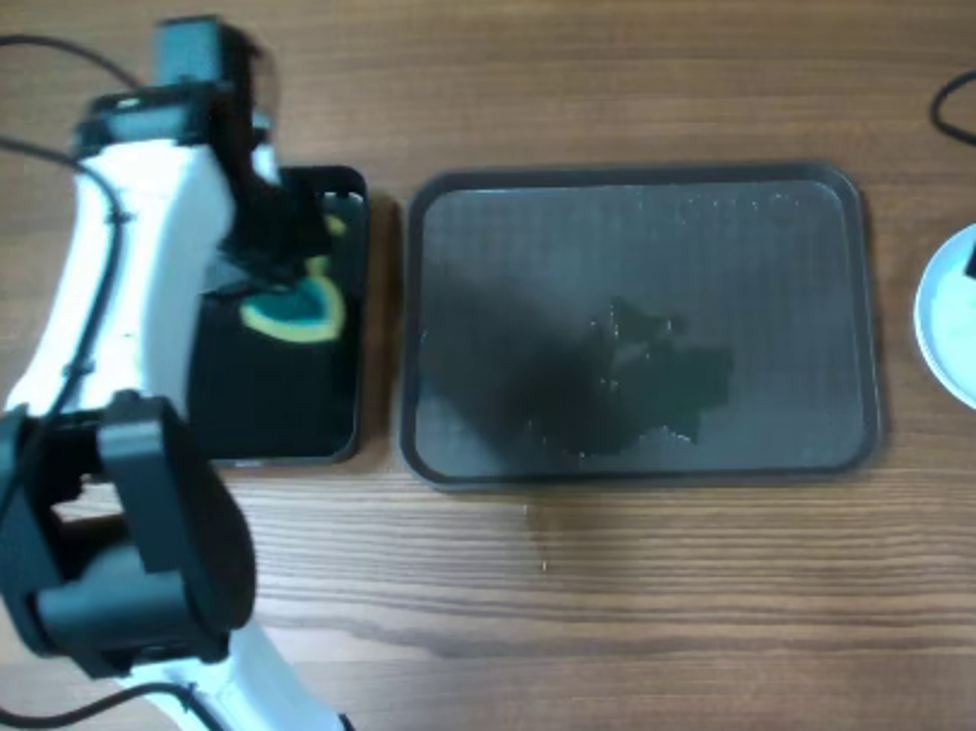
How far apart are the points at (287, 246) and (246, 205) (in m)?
0.093
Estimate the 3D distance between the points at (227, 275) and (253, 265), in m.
0.024
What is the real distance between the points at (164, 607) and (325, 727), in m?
0.219
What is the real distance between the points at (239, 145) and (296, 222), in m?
0.158
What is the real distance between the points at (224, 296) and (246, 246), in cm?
6.9
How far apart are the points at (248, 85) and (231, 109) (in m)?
0.092
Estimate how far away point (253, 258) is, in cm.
73.9
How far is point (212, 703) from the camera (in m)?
0.559
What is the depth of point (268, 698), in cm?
59.3
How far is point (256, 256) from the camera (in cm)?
73.7
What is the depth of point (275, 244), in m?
0.743
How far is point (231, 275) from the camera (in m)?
0.762
